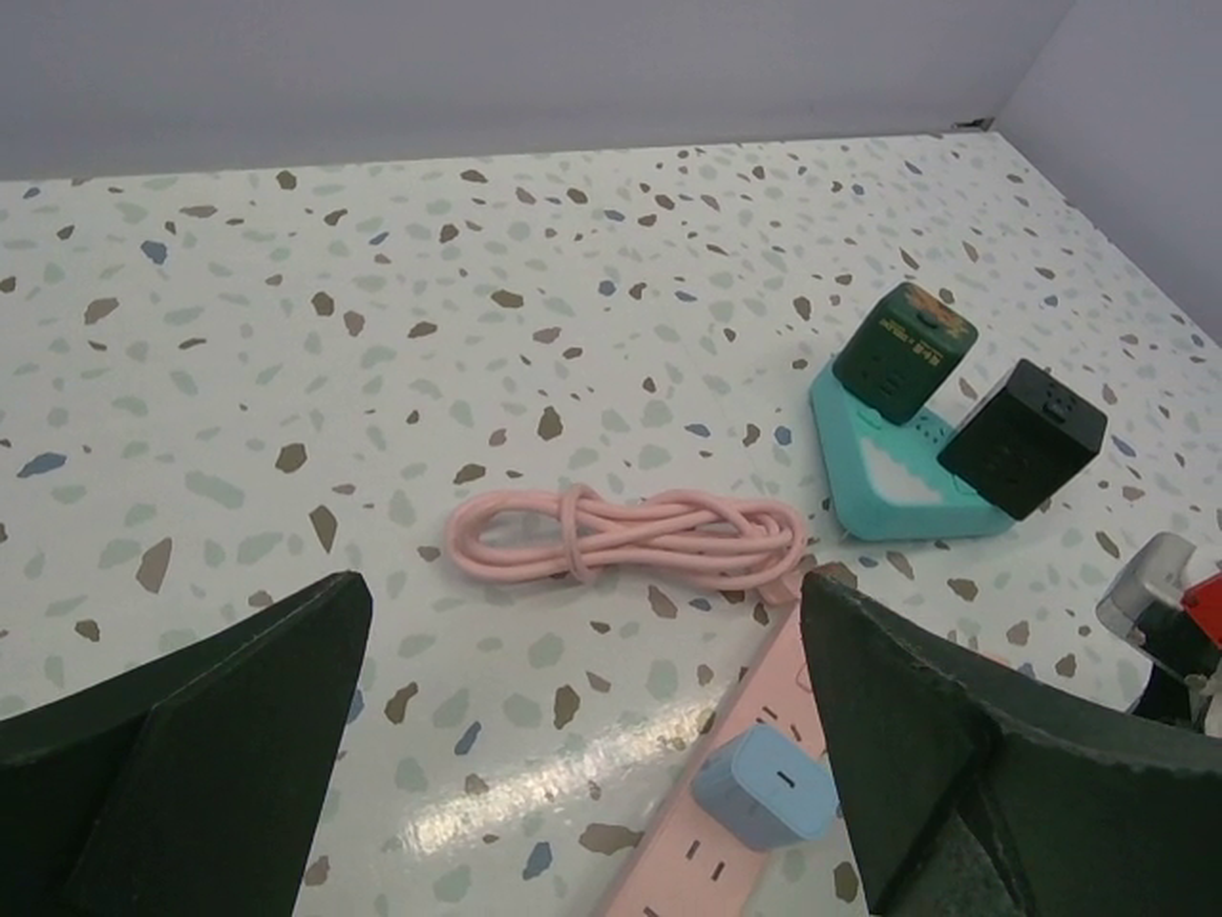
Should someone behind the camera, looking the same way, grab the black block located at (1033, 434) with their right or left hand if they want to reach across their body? Left.
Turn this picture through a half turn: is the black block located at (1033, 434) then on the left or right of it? Left.
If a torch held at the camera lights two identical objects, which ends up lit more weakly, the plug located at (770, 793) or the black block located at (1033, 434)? The black block.
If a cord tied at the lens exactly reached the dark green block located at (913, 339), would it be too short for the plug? No.
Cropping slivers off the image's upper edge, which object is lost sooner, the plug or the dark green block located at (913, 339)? The dark green block.
